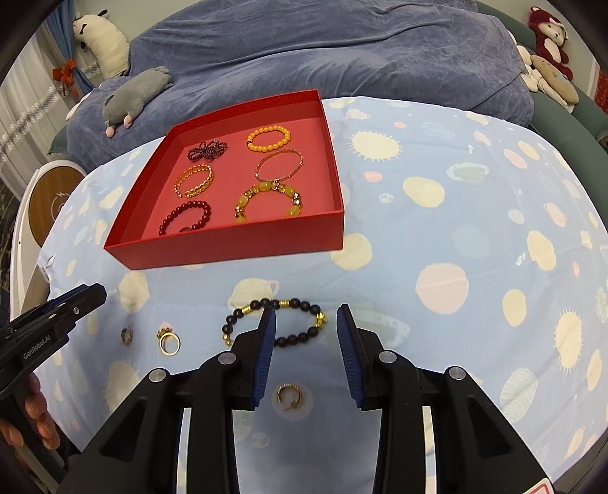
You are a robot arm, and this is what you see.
### nearer the camera? the point at <235, 95> or the point at <447, 296>
point at <447, 296>

### Which lies at the greater depth: the point at <304, 113> or the point at <108, 265>?
point at <304, 113>

### How far away from the viewer does the point at <443, 224> sit (meters)?
0.192

### Out of the point at <244, 160> and the point at <362, 440>, which is closer in?
point at <362, 440>

### Let me check the distance from the point at <108, 265> to the point at <235, 95>. Measure in meters.
0.706

### Measure the point at <443, 224> to the point at <447, 296>, straight line. Measure in meters.
0.071

### Estimate how far the point at <362, 440> lies from the point at <304, 113> in the physical scene. Measure in meters.
0.384

